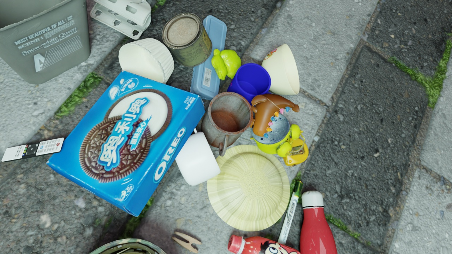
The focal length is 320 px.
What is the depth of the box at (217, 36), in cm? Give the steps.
Opposite edges: (215, 18), (203, 99)
Actual size: about 19.4 cm
Size in the image = sqrt((215 - 203)^2 + (99 - 18)^2) = 82 px
Distance from the camera = focal length * actual size / size in the image = 320 * 19.4 / 82 = 75.7 cm
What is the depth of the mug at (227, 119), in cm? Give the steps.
Opposite edges: (247, 101), (208, 143)
Actual size: about 11.9 cm
Size in the image = sqrt((247 - 208)^2 + (143 - 101)^2) = 57 px
Distance from the camera = focal length * actual size / size in the image = 320 * 11.9 / 57 = 66.8 cm
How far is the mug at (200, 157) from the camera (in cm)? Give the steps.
Opposite edges: (195, 128), (216, 175)
Actual size: about 10.2 cm
Size in the image = sqrt((216 - 195)^2 + (175 - 128)^2) = 51 px
Distance from the camera = focal length * actual size / size in the image = 320 * 10.2 / 51 = 64.0 cm
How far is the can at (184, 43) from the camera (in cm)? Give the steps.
Opposite edges: (174, 16), (198, 64)
Actual size: about 11.7 cm
Size in the image = sqrt((198 - 174)^2 + (64 - 16)^2) = 54 px
Distance from the camera = focal length * actual size / size in the image = 320 * 11.7 / 54 = 69.3 cm
